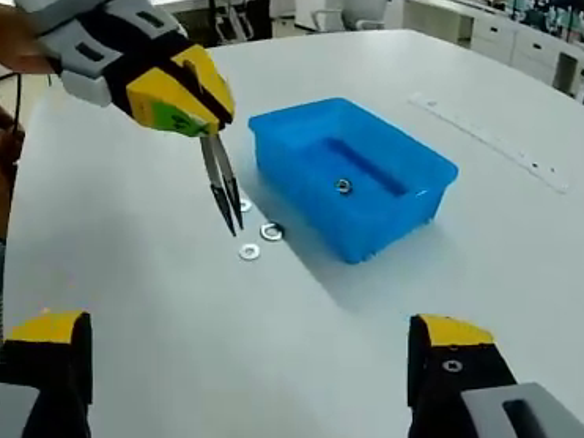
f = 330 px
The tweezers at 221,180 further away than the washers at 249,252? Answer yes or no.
No.
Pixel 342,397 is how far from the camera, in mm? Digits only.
173
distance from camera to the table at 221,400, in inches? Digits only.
6.6
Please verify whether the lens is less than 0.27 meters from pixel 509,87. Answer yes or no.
No.
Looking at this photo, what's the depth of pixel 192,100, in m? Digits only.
0.144
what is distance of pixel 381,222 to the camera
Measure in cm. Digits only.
22.1
